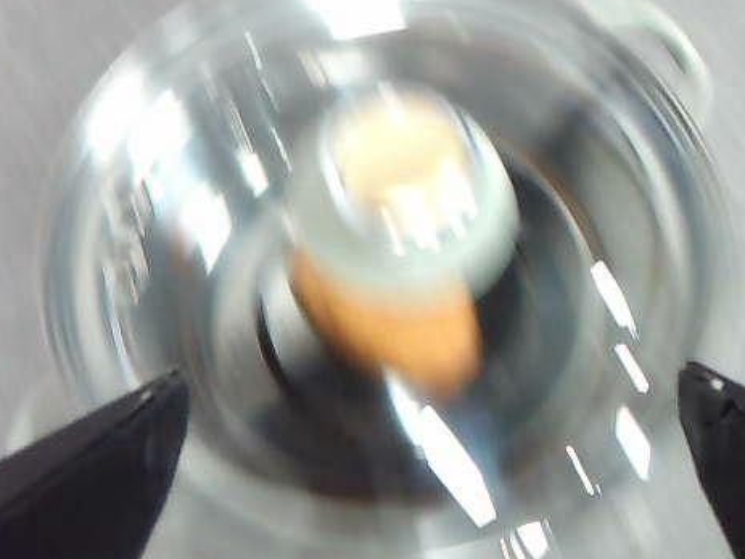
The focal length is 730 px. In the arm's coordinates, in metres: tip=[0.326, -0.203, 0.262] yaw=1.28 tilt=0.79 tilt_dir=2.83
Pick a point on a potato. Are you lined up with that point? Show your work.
Potato: pixel (391, 324)
Going straight down, the gripper lands at: (426, 513)
Gap right in the image: about -0.014 m
Gap up in the image: about 0.057 m
Image right, in the arm's axes = (cos(yaw), sin(yaw)) = (cos(1.28), sin(1.28)) = (0.287, 0.958)
Image up, in the arm's axes = (-sin(yaw), cos(yaw)) = (-0.958, 0.287)
Move = gap right * image right + gap up * image up = -0.014 * (0.287, 0.958) + 0.057 * (-0.958, 0.287) = (-0.059, 0.003) m
Target = tip + move = (0.326, -0.203) + (-0.059, 0.003) = (0.267, -0.200) m
Length of the move = sqrt((-0.059)^2 + 0.003^2) = 0.059 m
Lined up (within 0.02 m)? 0.059 >= 0.02, so no
